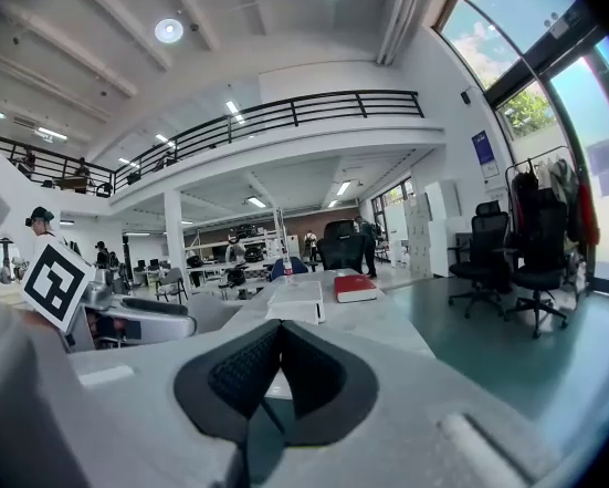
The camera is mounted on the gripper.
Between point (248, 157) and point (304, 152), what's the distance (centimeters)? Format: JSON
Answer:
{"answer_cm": 92.4}
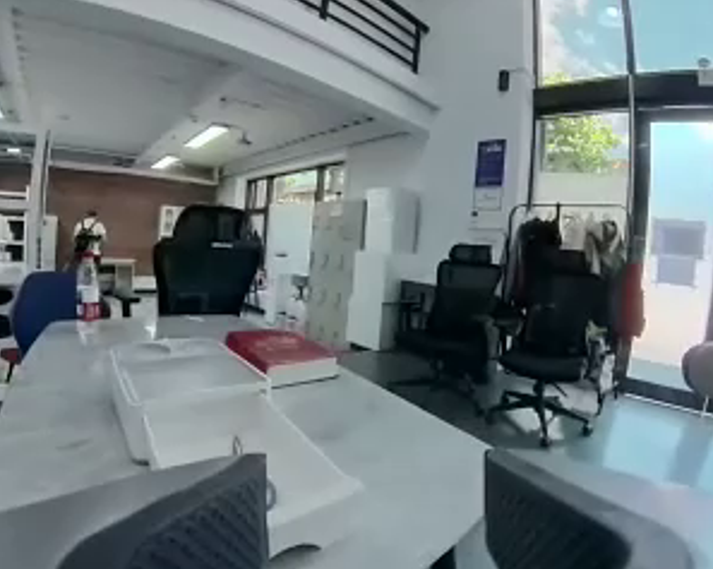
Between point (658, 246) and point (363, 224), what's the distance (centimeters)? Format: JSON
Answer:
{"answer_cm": 285.0}
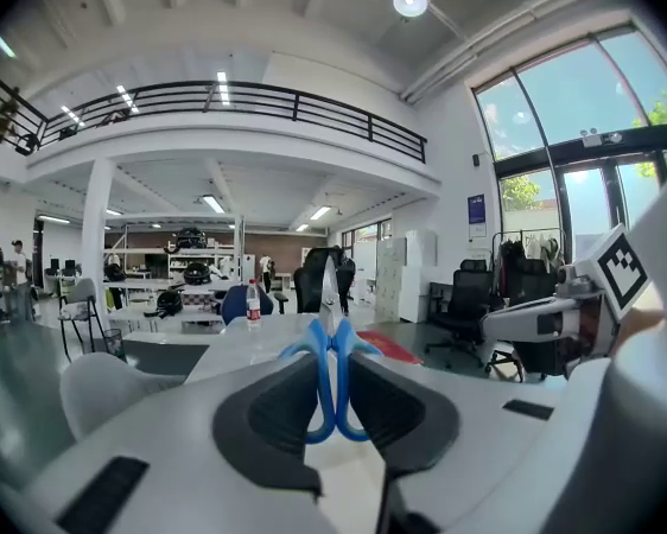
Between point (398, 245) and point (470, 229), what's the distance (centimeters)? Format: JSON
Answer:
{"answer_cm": 139.1}
